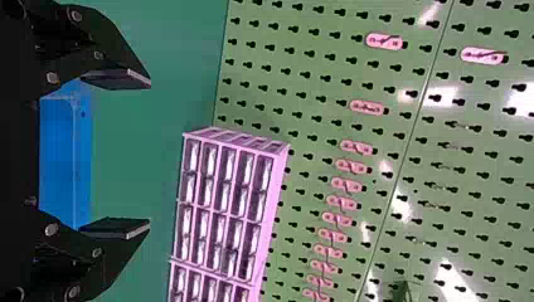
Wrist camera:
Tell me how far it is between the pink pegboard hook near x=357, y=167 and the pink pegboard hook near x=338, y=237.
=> 7.8 inches.
